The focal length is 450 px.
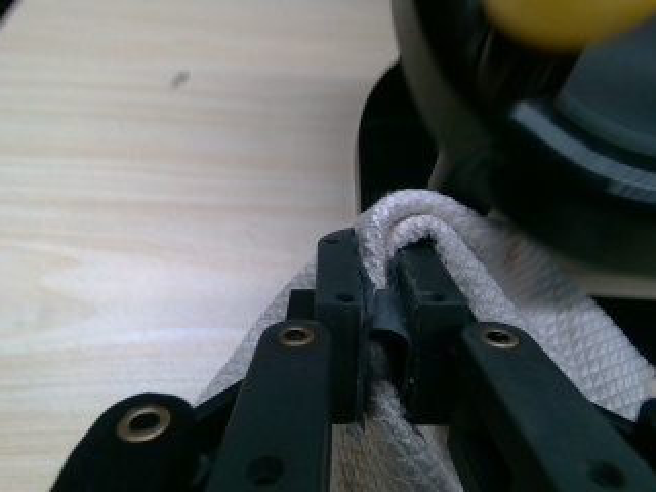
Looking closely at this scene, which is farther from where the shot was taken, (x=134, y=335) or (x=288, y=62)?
(x=288, y=62)

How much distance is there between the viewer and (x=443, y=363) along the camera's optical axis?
0.076 m

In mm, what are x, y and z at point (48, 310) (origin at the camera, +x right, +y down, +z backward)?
(-102, 24, -161)

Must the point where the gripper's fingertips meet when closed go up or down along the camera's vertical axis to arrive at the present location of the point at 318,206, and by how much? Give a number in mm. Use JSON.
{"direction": "up", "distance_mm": 25}

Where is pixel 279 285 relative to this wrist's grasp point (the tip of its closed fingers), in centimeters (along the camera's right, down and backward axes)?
(-3.0, 0.9, -6.3)

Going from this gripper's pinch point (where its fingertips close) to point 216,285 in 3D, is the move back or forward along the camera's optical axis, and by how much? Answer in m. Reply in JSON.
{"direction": "forward", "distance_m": 0.061}

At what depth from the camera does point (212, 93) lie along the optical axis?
9.54 inches

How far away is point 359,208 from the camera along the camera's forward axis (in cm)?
20.3

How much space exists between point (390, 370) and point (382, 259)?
23 millimetres

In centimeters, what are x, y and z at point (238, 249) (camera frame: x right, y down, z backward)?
(-3.7, 0.1, -18.4)

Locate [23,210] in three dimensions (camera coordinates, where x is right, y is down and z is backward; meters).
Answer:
(-0.128, -0.015, -0.186)

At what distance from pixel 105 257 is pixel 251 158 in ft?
0.262

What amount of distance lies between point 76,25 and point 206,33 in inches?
3.06

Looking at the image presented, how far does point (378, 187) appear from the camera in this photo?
0.206 m

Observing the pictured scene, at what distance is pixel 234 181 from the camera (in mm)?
206

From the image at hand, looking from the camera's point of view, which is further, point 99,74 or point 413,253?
point 99,74

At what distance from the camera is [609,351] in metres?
0.097

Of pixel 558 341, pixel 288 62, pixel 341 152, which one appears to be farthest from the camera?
pixel 288 62

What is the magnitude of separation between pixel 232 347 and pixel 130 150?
11.4cm

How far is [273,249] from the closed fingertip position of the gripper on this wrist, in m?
0.081

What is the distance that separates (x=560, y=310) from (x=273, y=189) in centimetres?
13.7

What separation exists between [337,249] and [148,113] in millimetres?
177

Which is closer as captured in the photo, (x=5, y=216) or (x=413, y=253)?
(x=413, y=253)

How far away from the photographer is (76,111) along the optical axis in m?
0.224

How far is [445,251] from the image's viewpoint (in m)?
0.097

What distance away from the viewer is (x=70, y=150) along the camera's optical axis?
20.8cm

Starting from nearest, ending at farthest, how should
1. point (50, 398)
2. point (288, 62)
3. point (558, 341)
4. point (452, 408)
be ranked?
point (452, 408) < point (558, 341) < point (50, 398) < point (288, 62)
